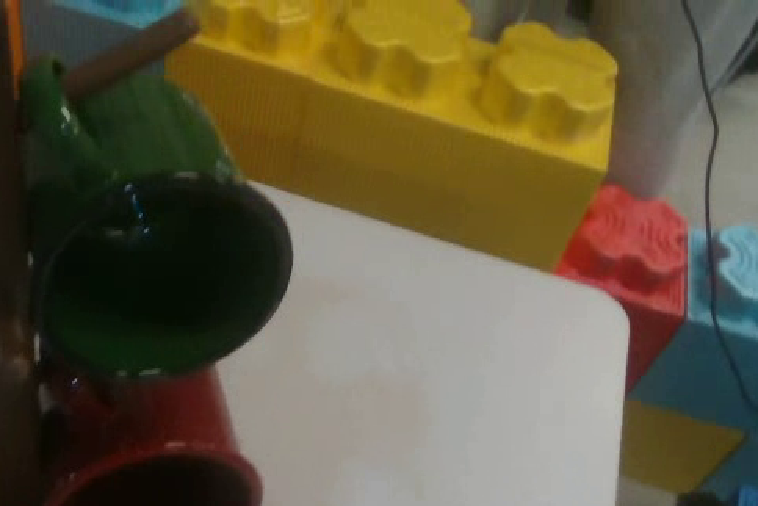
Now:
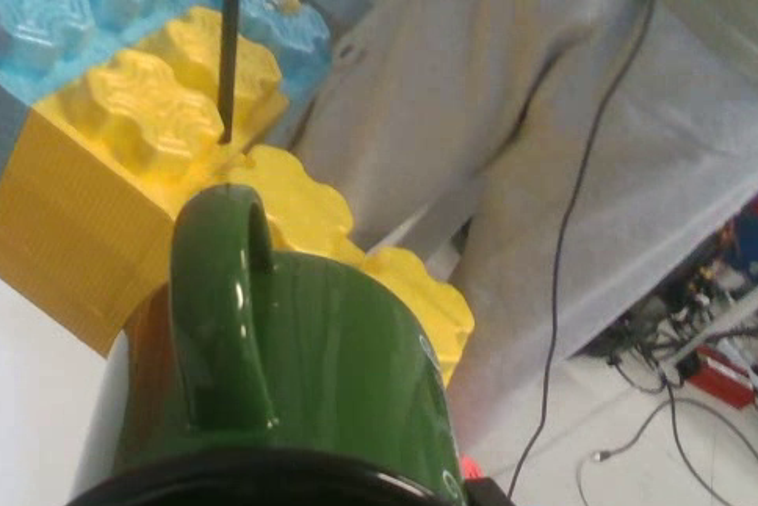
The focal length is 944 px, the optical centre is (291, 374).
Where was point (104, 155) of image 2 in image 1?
[236, 49]
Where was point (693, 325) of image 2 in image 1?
out of view
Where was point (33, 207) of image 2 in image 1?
hidden
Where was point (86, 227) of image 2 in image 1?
[245, 119]
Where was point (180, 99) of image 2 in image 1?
out of view
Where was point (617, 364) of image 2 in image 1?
out of view
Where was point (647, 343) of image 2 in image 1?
out of view
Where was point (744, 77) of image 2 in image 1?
out of view
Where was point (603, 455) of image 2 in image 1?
out of view
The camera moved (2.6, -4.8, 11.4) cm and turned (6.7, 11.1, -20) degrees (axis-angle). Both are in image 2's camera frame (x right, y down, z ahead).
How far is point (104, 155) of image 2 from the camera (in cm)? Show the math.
In image 1: (236, 49)
Lens distortion: small
Without the rotation = (236, 49) rotated by (-6.7, -11.1, 20) degrees = (152, 131)
Disparity in x = 152 - 104 = 48 px
Pixels from centre = 152 - 291 = -139 px
Depth = (focal length * move right - pixels from centre * move ahead) / disparity = (944 * 2.6 - (-139) * 11.4) / 48 = (2454.4 - (-1584.6)) / 48 = 4039 / 48 = 84.1 cm
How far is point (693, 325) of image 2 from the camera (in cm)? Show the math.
In image 1: out of view, so can't triangulate
Depth by eye ≈ 248.1 cm
